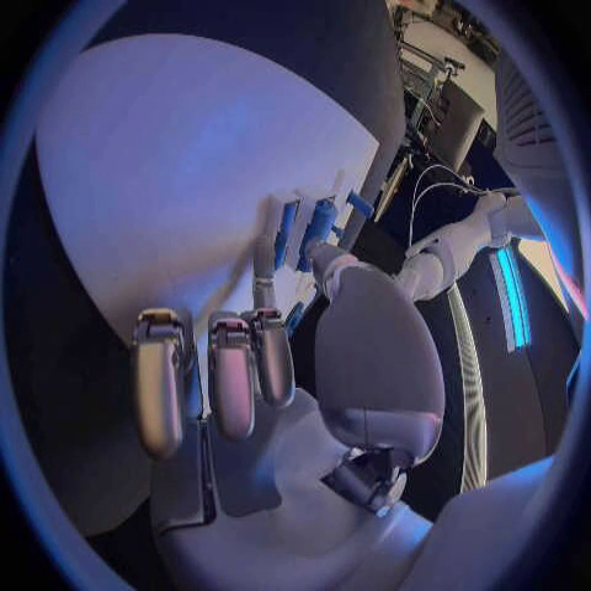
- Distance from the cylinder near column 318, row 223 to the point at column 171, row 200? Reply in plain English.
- The distance from the point at column 171, row 200 to the cylinder near column 318, row 223 is 10.8 cm.
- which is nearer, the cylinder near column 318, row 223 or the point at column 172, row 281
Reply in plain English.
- In this photo, of the cylinder near column 318, row 223 and the point at column 172, row 281, the one closer to the camera is the point at column 172, row 281.
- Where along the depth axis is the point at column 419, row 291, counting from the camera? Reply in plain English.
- From the viewpoint of this photo, the point at column 419, row 291 is 28.7 cm away.
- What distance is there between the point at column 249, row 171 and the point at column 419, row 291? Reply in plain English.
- A straight line from the point at column 249, row 171 to the point at column 419, row 291 would be 36.4 cm long.
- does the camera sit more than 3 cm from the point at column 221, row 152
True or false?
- true
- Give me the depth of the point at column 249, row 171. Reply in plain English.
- The depth of the point at column 249, row 171 is 8.2 cm.
